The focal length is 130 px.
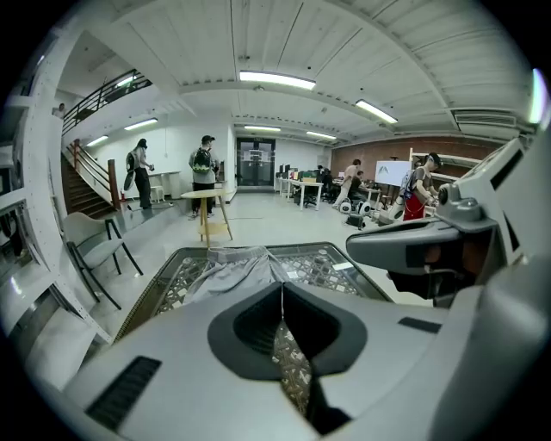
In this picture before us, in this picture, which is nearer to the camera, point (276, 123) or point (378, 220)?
point (378, 220)

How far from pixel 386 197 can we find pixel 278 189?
425.8 cm

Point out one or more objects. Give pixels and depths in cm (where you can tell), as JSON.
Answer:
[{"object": "chair", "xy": [90, 250]}, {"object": "small wooden table", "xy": [207, 214]}, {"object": "pants", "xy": [233, 271], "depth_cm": 33.6}]

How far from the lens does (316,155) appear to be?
5.781m

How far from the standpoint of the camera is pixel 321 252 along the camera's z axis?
45.6 centimetres

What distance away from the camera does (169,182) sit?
9.586ft

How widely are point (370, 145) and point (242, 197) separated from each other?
5137 millimetres

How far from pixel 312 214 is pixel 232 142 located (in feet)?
12.046

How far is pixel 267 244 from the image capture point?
1.805 metres

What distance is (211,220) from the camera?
101.95 inches

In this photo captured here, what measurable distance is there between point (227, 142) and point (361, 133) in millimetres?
4799

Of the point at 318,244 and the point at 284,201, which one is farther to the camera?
the point at 284,201

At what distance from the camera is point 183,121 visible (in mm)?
2718

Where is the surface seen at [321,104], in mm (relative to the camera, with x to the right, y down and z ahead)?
(1141, -3031, 2657)

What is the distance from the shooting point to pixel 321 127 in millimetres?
4260

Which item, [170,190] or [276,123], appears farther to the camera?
[276,123]

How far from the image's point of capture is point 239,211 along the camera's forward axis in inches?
124.10

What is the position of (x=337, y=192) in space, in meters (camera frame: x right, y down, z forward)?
(2.179, -1.020, 4.516)
